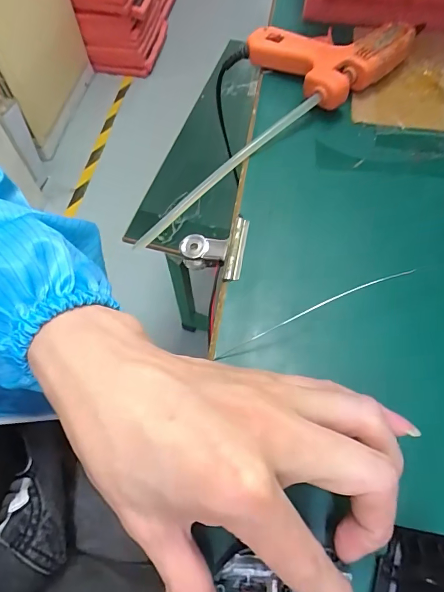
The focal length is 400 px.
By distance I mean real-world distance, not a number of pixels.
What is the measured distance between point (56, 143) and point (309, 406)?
4.806 ft

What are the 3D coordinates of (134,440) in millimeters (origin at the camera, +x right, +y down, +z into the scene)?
(-33, 55, 153)

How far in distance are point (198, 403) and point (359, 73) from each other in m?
0.314

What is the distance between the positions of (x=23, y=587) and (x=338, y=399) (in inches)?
11.24

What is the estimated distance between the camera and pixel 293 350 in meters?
0.252

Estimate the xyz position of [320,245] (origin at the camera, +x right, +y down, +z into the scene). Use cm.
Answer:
(7.6, -3.9, 31.2)

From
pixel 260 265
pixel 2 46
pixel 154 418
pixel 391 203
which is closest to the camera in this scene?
pixel 154 418

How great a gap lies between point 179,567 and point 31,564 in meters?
0.203

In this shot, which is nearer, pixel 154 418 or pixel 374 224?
pixel 154 418

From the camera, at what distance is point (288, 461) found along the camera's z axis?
15.5cm

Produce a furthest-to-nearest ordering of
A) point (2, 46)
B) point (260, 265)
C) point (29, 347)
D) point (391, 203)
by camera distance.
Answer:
1. point (2, 46)
2. point (260, 265)
3. point (391, 203)
4. point (29, 347)

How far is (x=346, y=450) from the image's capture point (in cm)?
15.9

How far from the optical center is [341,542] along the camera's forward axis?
17.2 centimetres

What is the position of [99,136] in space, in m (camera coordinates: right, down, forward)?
(-0.464, -0.606, 1.526)

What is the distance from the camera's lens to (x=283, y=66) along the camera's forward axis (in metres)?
0.365

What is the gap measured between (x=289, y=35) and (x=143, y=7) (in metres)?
1.463

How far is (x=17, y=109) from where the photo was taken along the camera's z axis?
1225 mm

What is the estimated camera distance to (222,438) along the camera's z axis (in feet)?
0.486

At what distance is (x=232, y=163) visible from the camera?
1.034 feet

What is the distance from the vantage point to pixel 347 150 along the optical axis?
1.042ft

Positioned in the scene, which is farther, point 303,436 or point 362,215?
point 362,215

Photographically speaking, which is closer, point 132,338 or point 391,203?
point 132,338

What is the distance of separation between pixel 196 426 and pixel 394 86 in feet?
1.132
